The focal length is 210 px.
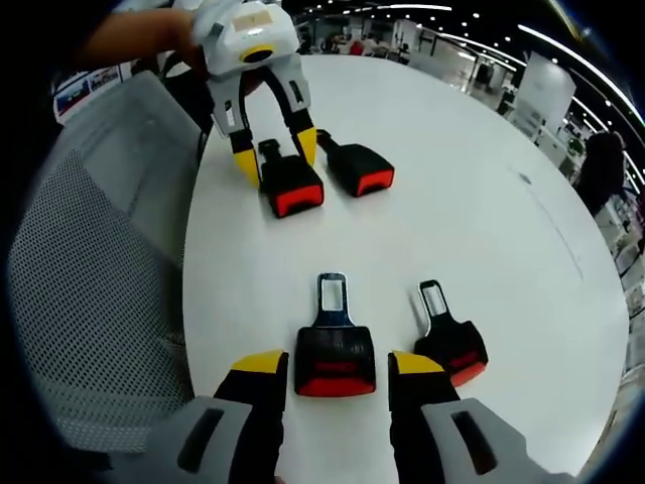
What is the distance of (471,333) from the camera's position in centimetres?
12.1

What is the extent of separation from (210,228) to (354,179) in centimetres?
15.6

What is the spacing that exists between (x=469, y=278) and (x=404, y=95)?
0.59m

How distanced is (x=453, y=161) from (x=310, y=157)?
0.788 ft

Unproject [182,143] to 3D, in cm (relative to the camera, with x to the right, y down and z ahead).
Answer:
(-23.1, -16.8, 25.2)

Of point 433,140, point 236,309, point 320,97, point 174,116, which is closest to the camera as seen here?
point 236,309

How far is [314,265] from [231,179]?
6.25 inches

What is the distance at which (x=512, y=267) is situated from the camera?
18.6 centimetres

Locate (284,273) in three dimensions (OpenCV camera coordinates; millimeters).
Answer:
(-36, 20, 175)

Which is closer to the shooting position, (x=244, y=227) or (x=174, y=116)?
(x=244, y=227)

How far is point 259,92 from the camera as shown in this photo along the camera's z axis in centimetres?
45.3

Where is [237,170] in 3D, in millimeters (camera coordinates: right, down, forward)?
(-118, -101, 247)

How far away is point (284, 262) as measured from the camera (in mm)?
180

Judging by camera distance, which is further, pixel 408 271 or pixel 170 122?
pixel 170 122

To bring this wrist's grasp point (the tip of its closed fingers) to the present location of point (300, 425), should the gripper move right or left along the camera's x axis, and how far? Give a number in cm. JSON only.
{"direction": "left", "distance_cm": 2.3}

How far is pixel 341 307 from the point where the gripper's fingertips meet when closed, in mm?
37

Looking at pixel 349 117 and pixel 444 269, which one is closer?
pixel 444 269

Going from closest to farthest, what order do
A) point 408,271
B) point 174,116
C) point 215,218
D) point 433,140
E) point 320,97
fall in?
1. point 408,271
2. point 215,218
3. point 174,116
4. point 433,140
5. point 320,97

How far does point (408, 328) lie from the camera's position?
0.502 feet

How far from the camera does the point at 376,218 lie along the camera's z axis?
0.21 m

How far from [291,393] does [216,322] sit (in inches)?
3.19

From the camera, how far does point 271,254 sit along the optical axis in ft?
0.60

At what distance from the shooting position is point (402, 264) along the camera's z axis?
0.18m

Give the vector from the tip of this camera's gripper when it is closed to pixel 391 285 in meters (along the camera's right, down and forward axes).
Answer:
(0.049, -0.031, 0.047)

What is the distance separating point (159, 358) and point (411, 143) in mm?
429

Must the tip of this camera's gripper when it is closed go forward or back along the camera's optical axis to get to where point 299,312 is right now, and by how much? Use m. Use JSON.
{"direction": "forward", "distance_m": 0.033}

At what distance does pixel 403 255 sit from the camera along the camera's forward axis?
18.9 cm
